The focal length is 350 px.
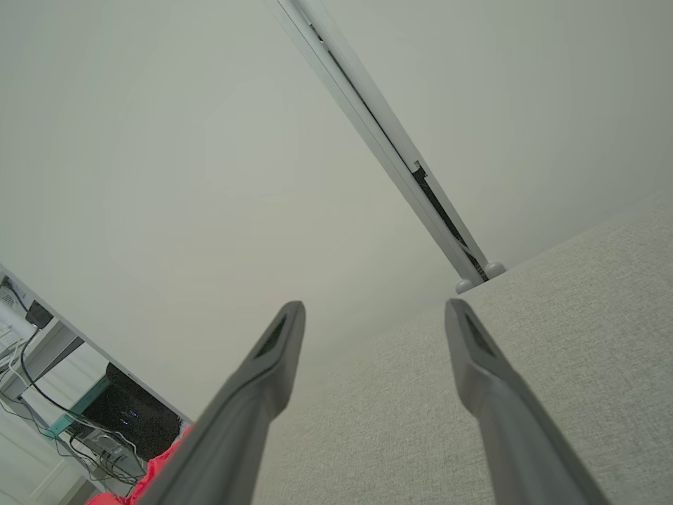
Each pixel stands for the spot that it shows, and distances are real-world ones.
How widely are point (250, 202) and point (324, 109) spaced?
23.8cm

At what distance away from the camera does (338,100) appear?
604mm

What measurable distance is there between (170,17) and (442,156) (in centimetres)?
51.2

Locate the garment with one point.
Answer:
[153,470]

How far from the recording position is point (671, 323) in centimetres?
21.1

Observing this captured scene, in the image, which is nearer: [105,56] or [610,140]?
[610,140]

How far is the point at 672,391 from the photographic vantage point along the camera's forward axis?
0.598 feet

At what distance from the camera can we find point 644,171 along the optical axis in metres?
0.53

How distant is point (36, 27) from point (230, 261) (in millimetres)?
541

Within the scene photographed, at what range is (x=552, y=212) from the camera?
596 mm

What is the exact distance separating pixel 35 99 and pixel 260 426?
90.7 centimetres

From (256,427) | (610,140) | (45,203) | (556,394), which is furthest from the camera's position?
(45,203)

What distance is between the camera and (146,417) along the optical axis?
64.49 inches

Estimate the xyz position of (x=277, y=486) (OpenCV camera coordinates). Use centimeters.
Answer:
(-6.0, 23.6, 35.5)

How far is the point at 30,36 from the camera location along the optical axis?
2.111 feet

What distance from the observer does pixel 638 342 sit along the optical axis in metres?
0.21

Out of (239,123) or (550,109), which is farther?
(239,123)

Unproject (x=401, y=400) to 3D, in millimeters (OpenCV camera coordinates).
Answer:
(62, 143, 333)
